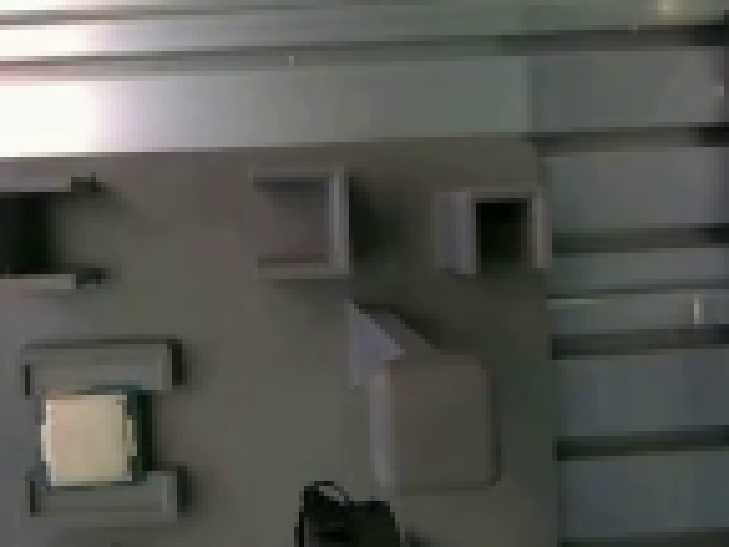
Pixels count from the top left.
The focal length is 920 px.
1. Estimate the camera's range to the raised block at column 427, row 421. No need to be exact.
Approx. 22cm.
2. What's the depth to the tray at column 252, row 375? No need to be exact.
Approx. 35cm.
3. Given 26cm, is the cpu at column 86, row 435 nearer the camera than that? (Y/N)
N.
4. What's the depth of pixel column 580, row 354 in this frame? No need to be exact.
Approx. 37cm.
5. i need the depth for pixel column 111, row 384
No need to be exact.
Approx. 34cm.
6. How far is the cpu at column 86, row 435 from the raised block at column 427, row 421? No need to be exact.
Approx. 17cm.
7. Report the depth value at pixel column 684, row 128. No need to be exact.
Approx. 37cm.
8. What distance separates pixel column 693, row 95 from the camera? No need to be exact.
Approx. 37cm.
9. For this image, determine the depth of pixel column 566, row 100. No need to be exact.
Approx. 36cm.
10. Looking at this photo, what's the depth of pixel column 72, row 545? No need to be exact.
Approx. 35cm.
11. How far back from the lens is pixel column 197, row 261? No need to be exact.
Approx. 34cm.
